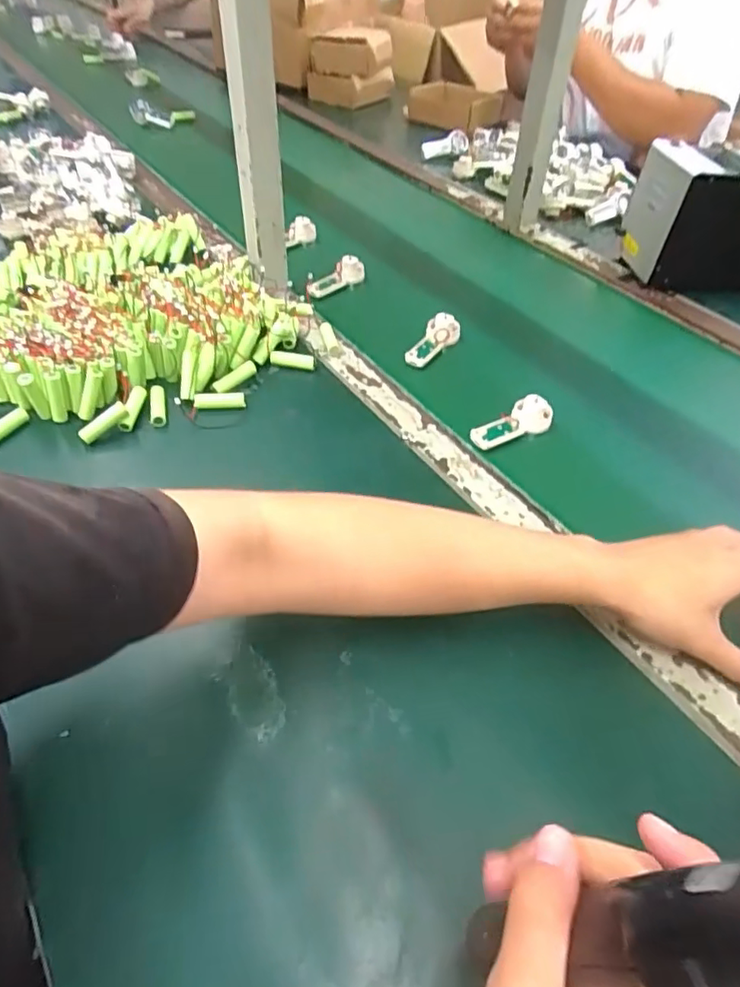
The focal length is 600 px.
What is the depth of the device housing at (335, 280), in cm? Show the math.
Edge pixels: (305, 288), (363, 265)
Physical span: about 8.3 cm
Span in the image = sqrt((363 - 305)^2 + (288 - 265)^2) = 62 px
Distance = focal length * physical span / span in the image = 600 * 8.3 / 62 = 80.3 cm
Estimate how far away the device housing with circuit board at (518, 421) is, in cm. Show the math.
Edge pixels: (476, 448), (551, 405)
Physical span: about 8.6 cm
Span in the image = sqrt((551 - 476)^2 + (448 - 405)^2) = 86 px
Distance = focal length * physical span / span in the image = 600 * 8.6 / 86 = 60.0 cm
